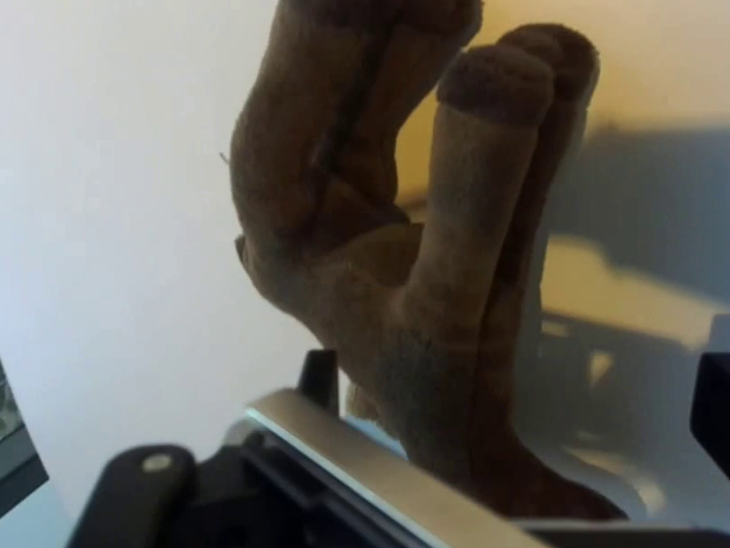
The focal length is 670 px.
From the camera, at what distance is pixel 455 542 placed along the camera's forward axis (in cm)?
7.9

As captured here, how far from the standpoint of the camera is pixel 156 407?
33.9 centimetres

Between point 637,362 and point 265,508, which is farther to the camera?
point 637,362

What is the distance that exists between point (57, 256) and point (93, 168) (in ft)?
0.19

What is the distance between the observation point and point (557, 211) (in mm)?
219

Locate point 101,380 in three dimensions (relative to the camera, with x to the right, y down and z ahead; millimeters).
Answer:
(-135, 55, 348)

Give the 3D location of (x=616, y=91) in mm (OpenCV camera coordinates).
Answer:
(76, -55, 198)

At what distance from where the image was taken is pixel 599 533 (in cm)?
9.2

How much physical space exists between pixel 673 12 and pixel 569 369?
12.2 cm

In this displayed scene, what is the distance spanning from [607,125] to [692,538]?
0.467 feet

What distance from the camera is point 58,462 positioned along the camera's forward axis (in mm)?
390

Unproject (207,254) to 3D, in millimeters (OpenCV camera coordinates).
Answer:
(-67, -8, 288)

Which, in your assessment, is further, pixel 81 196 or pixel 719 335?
pixel 81 196

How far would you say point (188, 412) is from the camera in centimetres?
33.0

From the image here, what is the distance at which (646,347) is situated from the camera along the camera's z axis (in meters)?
0.22

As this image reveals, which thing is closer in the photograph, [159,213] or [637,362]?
[637,362]

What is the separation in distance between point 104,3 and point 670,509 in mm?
286

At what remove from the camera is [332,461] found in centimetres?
10.0

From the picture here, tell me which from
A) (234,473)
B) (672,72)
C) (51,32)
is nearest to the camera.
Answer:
(234,473)

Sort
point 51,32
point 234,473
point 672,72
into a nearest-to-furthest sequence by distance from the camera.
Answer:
point 234,473, point 672,72, point 51,32

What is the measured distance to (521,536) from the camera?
0.08 m

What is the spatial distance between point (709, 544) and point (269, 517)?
0.220ft

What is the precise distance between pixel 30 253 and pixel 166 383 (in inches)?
3.63
